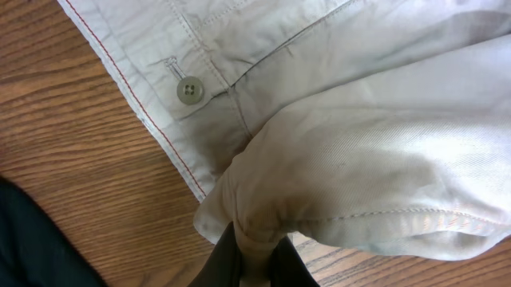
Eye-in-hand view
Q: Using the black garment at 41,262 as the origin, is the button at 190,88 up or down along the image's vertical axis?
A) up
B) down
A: A
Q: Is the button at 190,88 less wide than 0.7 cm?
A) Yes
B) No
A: B
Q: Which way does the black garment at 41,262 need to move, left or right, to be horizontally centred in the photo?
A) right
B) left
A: A
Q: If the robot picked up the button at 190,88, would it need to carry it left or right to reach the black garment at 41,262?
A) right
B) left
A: B
